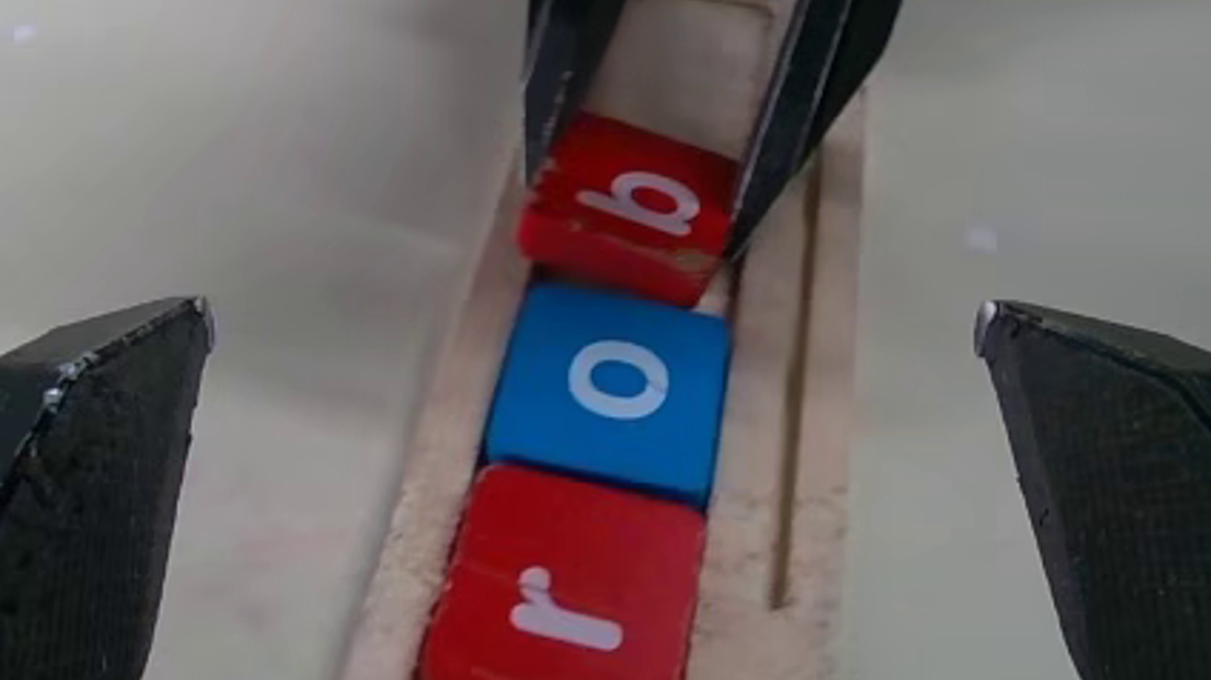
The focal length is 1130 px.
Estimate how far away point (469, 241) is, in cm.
18.7
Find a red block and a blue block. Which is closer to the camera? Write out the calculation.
Red block: pixel (561, 624), depth ≈ 13.7 cm
Blue block: pixel (612, 381), depth ≈ 16.0 cm
Depths: 13.7 < 16.0
Closer to the camera: red block
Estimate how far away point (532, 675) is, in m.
0.13
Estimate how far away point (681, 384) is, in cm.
15.9
